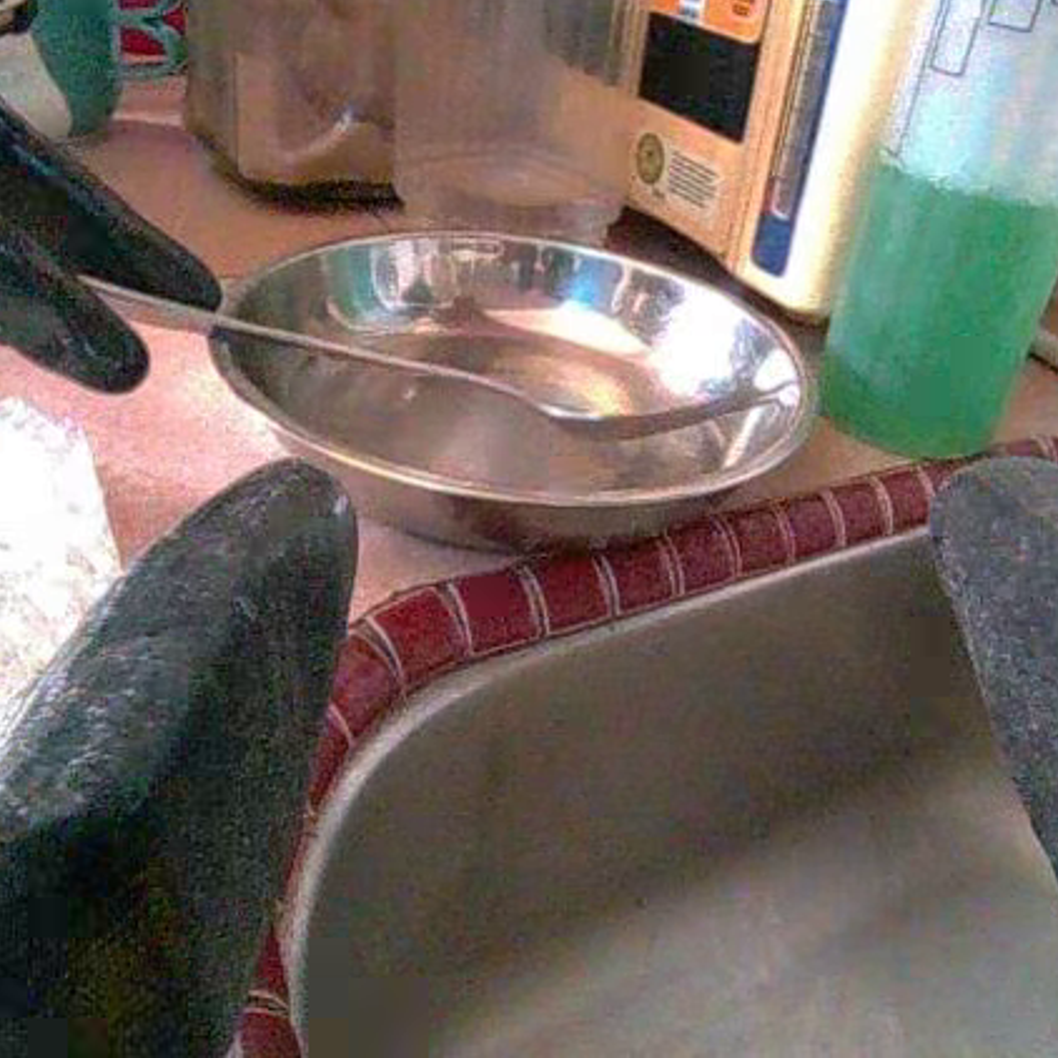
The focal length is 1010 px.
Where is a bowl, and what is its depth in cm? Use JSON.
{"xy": [540, 445], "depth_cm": 29.6}
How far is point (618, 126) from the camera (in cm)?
39.7
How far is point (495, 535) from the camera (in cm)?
23.8
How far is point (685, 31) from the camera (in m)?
0.376
